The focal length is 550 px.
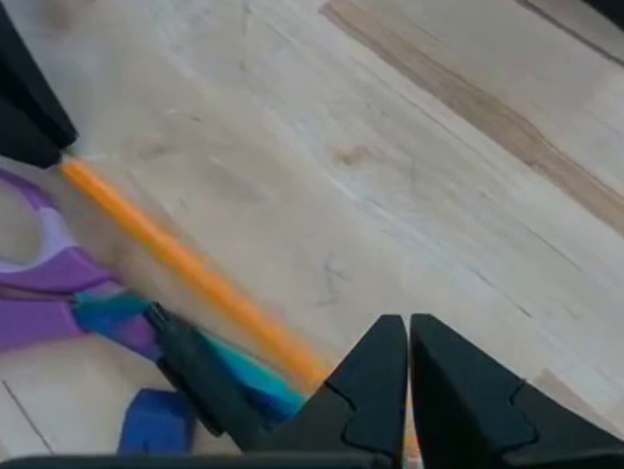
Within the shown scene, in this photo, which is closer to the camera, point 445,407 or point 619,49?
point 445,407

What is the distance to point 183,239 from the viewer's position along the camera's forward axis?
0.189m

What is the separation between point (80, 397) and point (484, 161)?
0.486 feet

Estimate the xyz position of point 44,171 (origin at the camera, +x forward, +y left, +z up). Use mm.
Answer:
(213, 97, 23)

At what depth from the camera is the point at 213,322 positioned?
0.177 metres

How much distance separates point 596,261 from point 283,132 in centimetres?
10.7

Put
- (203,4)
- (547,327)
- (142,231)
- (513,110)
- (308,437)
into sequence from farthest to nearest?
1. (203,4)
2. (142,231)
3. (513,110)
4. (547,327)
5. (308,437)

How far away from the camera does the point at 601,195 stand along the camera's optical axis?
155mm

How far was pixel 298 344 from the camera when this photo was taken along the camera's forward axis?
0.549ft

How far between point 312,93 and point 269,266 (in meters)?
0.061

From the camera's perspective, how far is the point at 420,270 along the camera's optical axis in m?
0.164

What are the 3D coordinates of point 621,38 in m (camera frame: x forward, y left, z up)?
(0.167, -0.098, 0.062)

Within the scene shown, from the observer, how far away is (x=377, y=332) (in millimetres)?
96

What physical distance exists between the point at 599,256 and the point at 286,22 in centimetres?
13.4

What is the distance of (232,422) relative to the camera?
15.3 centimetres

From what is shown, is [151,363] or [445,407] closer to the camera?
[445,407]

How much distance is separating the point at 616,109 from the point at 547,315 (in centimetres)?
6.7

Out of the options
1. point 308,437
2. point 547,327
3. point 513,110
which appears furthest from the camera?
point 513,110

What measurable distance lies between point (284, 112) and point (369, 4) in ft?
0.162

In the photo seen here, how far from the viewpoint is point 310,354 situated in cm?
16.5

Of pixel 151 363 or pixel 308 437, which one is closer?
pixel 308 437

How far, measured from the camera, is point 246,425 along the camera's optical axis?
152 millimetres

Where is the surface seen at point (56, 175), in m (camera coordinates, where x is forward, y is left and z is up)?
(0.211, 0.092, 0.021)
